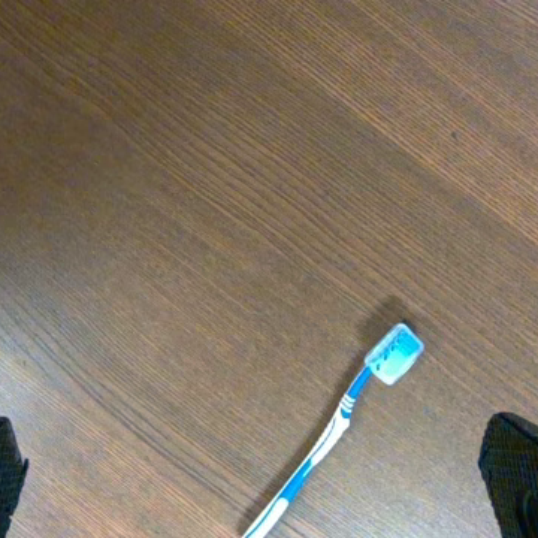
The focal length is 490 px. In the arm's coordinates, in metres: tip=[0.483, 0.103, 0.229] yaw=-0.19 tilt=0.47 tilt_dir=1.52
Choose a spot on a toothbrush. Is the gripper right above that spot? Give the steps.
Toothbrush: at (390, 359)
Going straight down, the gripper lands at: (280, 324)
Error right in the image ≈ 0.073 m
Error up in the image ≈ -0.021 m
Image right, in the arm's axes = (cos(yaw), sin(yaw)) = (cos(-0.19), sin(-0.19)) = (0.982, -0.189)
Image up, in the arm's axes = (-sin(yaw), cos(yaw)) = (0.189, 0.982)
Move = error right * image right + error up * image up = 0.073 * (0.982, -0.189) + (-0.021) * (0.189, 0.982) = (0.068, -0.034) m
Goal = tip + move = (0.483, 0.103) + (0.068, -0.034) = (0.551, 0.069) m
Length of the move = sqrt(0.068^2 + (-0.034)^2) = 0.076 m
Lined up (within 0.02 m)? 0.076 >= 0.02, so no
